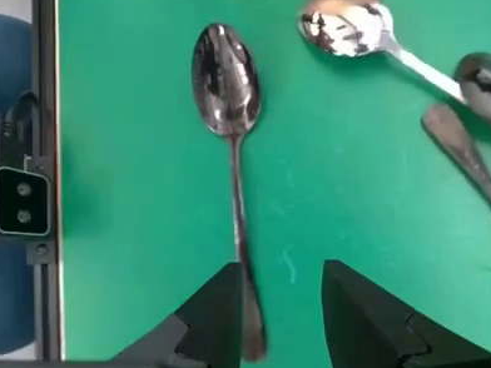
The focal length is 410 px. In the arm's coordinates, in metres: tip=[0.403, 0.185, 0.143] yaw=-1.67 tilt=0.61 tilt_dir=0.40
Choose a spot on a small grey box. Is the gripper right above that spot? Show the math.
Small grey box: at (15, 203)
Going straight down, the gripper lands at: (330, 279)
Error right in the picture ≈ -0.193 m
Error up in the picture ≈ 0.048 m
Picture right, in the arm's axes = (cos(yaw), sin(yaw)) = (cos(-1.67), sin(-1.67)) = (-0.099, -0.995)
Picture up, in the arm's axes = (-sin(yaw), cos(yaw)) = (0.995, -0.099)
Move = error right × picture right + error up × picture up = -0.193 × (-0.099, -0.995) + 0.048 × (0.995, -0.099) = (0.067, 0.187) m
Goal = tip + move = (0.403, 0.185) + (0.067, 0.187) = (0.470, 0.372) m
Length of the move = √(0.067² + 0.187²) = 0.199 m
Lined up (within 0.02 m)? 0.199 ≥ 0.02, so no
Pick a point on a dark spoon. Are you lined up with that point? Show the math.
Dark spoon: at (232, 133)
Going straight down, the gripper lands at: (330, 279)
Error right in the picture ≈ -0.056 m
Error up in the picture ≈ 0.091 m
Picture right, in the arm's axes = (cos(yaw), sin(yaw)) = (cos(-1.67), sin(-1.67)) = (-0.099, -0.995)
Picture up, in the arm's axes = (-sin(yaw), cos(yaw)) = (0.995, -0.099)
Move = error right × picture right + error up × picture up = -0.056 × (-0.099, -0.995) + 0.091 × (0.995, -0.099) = (0.096, 0.047) m
Goal = tip + move = (0.403, 0.185) + (0.096, 0.047) = (0.499, 0.232) m
Length of the move = √(0.096² + 0.047²) = 0.107 m
Lined up (within 0.02 m)? 0.107 ≥ 0.02, so no
